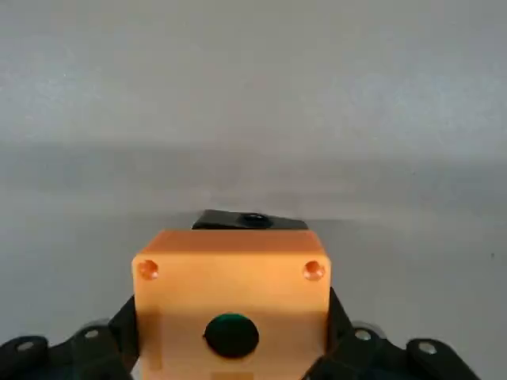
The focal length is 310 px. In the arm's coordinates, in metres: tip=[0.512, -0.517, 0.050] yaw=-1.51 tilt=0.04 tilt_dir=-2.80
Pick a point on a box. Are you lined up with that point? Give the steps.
Box: pixel (232, 317)
Where the gripper would land: (238, 293)
Gap right in the picture ≈ 0.000 m
Gap up in the picture ≈ 0.009 m, ignoring height (the point only appears below the landing spot because of the viewpoint)
Picture right, in the arm's axes = (cos(yaw), sin(yaw)) = (cos(-1.51), sin(-1.51)) = (0.061, -0.998)
Picture up, in the arm's axes = (-sin(yaw), cos(yaw)) = (0.998, 0.061)
Move = gap right × picture right + gap up × picture up = 0.000 × (0.061, -0.998) + 0.009 × (0.998, 0.061) = (0.009, 0.001) m
New position = tip + move = (0.512, -0.517) + (0.009, 0.001) = (0.521, -0.516) m
Length of the move = √(0.009² + 0.001²) = 0.009 m
Lined up (within 0.02 m)? 0.009 < 0.02, so yes
